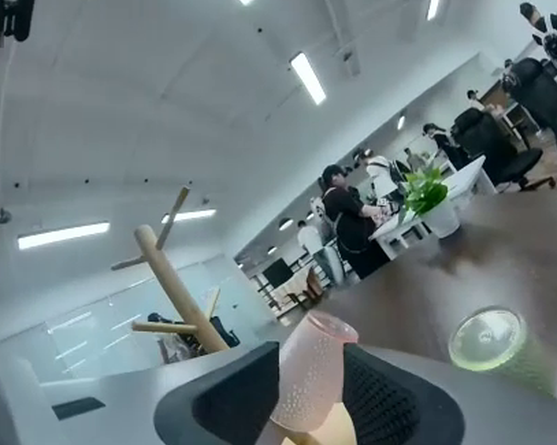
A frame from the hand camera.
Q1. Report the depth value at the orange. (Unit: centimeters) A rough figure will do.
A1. The camera can't see the orange from here.

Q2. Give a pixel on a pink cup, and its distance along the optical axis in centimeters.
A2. (312,370), 15 centimetres

